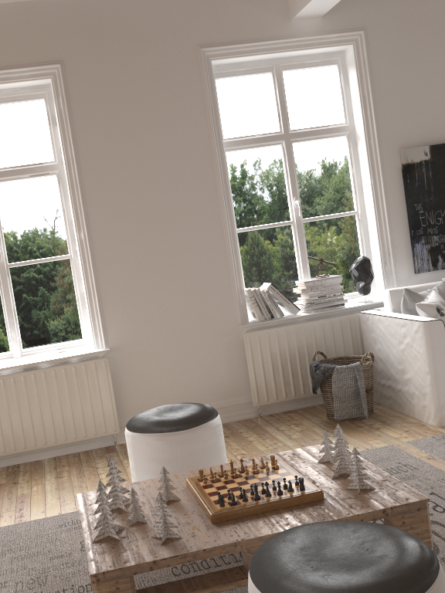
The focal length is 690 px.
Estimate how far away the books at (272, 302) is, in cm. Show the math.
Edge pixels: (260, 287), (278, 318)
Actual size ≈ 25.3 cm
Apparent size = √((278 − 260)² + (318 − 287)²) = 36 px
Distance = focal length × actual size ÷ apparent size = 690 × 25.3 ÷ 36 = 484.9 cm
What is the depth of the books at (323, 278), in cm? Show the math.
Edge pixels: (294, 281), (342, 279)
Actual size ≈ 34.6 cm
Apparent size = √((342 − 294)² + (281 − 279)²) = 48 px
Distance = focal length × actual size ÷ apparent size = 690 × 34.6 ÷ 48 = 497.4 cm
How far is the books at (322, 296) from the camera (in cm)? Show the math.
Edge pixels: (299, 297), (344, 294)
Actual size ≈ 32.1 cm
Apparent size = √((344 − 299)² + (297 − 294)²) = 45 px
Distance = focal length × actual size ÷ apparent size = 690 × 32.1 ÷ 45 = 492.2 cm
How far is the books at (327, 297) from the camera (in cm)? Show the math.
Edge pixels: (305, 298), (344, 298)
Actual size ≈ 27.9 cm
Apparent size = 344 − 305 = 39 px
Distance = focal length × actual size ÷ apparent size = 690 × 27.9 ÷ 39 = 493.6 cm
